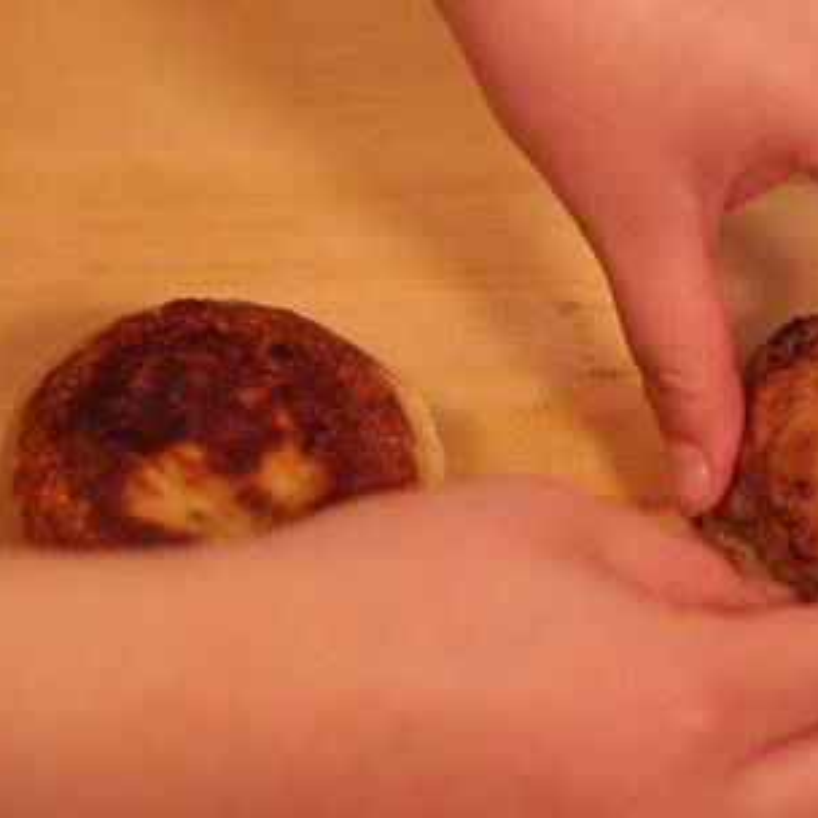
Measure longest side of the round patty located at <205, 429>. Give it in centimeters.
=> 9
